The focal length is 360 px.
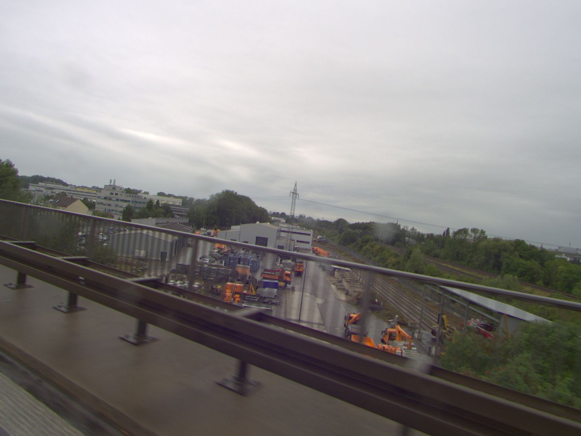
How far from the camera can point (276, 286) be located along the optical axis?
7237 centimetres

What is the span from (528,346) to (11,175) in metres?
68.8

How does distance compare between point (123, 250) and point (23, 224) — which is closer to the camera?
point (123, 250)

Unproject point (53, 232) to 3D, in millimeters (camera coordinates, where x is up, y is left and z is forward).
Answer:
(-251, 4250, 6343)

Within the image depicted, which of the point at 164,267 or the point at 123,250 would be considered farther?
the point at 123,250

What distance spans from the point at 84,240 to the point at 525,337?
2296 cm

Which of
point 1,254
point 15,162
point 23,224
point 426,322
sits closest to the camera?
point 1,254

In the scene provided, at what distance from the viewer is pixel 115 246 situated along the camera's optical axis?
5356 millimetres

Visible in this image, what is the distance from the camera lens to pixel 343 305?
70.7 m

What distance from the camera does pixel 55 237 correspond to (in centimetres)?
637

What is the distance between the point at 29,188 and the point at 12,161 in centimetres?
1726

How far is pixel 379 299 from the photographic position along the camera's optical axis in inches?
2922

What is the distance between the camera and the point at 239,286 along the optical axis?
63530 millimetres

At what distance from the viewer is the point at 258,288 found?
6626 cm

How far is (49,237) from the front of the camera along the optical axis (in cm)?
632

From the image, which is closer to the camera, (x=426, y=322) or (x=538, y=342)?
(x=538, y=342)

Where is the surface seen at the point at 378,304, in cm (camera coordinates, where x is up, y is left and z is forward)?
(-1635, -1735, 7010)

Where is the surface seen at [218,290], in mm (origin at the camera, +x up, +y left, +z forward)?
(-12652, 13024, 64161)

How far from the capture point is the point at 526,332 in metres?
21.4

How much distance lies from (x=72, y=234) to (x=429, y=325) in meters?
66.6

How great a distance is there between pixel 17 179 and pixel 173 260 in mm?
67119

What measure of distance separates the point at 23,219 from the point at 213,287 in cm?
6118

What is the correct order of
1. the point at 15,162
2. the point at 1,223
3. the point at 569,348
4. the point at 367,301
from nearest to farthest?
the point at 1,223, the point at 569,348, the point at 15,162, the point at 367,301
